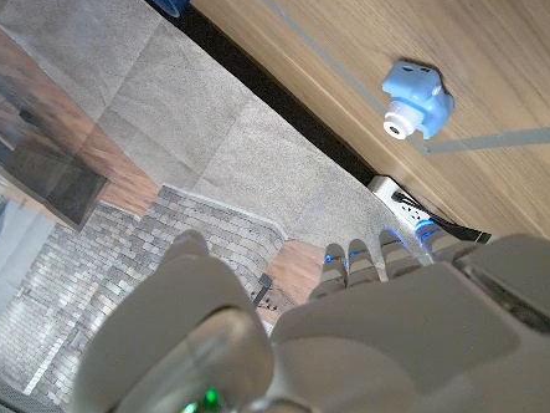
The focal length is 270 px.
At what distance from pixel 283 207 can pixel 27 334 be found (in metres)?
0.603

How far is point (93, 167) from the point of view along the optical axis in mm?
577

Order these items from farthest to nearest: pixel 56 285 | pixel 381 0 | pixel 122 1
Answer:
pixel 56 285 > pixel 122 1 > pixel 381 0

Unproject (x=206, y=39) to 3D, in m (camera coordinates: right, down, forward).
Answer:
(-0.145, -0.327, 0.604)

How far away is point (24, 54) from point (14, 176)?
0.215 m

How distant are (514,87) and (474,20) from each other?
62mm

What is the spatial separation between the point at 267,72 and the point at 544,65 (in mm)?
507

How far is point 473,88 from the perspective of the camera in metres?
0.241

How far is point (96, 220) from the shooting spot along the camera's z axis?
58.9 cm

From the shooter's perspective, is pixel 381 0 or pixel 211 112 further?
pixel 211 112

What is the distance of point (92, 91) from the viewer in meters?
0.562

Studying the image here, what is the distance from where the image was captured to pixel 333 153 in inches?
25.81

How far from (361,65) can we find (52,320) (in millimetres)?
748

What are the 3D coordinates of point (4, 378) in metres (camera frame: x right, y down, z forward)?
(-0.586, 0.344, 0.613)

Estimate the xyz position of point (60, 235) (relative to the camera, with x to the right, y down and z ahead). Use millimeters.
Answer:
(-444, 57, 587)

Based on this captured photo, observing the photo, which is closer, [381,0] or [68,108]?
[381,0]

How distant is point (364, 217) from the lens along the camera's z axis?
627 mm

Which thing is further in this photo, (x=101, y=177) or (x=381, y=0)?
(x=101, y=177)

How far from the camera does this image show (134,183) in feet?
1.920

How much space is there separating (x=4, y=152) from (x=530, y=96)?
81.1 cm

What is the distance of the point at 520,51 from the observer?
186 mm

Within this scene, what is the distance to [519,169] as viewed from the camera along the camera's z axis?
28.5 cm

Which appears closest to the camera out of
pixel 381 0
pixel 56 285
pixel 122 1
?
pixel 381 0
